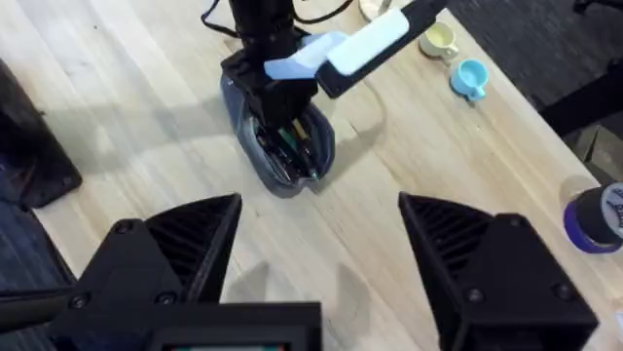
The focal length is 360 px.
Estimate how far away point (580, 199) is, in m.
0.591
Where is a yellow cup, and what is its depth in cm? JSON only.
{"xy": [440, 39], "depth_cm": 64.1}
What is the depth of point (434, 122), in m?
0.621
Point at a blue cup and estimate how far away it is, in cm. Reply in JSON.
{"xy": [470, 75], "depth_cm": 63.3}
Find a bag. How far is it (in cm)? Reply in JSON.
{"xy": [282, 160], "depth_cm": 52.3}
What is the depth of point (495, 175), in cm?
61.3
